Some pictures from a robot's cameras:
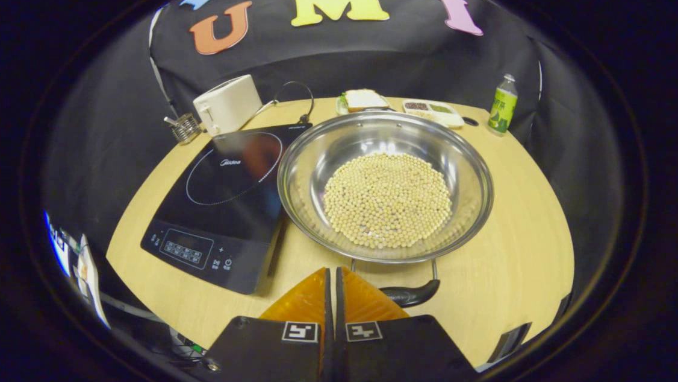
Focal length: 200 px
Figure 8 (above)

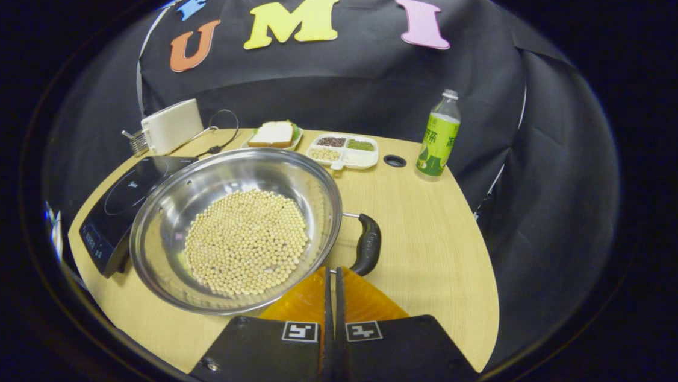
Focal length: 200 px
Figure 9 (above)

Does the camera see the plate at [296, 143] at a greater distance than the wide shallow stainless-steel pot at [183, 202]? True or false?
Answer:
True
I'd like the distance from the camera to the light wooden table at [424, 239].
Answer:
257 mm
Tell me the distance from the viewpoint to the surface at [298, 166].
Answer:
280 mm
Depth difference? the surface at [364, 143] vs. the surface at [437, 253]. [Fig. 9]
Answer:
248 mm
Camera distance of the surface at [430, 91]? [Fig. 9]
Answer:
543 mm
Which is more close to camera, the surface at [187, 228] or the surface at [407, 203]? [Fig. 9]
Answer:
The surface at [187, 228]
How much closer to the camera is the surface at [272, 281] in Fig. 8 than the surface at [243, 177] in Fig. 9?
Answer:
79 mm
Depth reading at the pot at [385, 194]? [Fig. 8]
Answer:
272 mm
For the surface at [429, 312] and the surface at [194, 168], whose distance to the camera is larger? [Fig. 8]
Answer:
The surface at [194, 168]
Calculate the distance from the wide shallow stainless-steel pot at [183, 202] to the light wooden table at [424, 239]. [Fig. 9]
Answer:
380 mm
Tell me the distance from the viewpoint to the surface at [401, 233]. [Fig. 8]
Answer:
229 mm
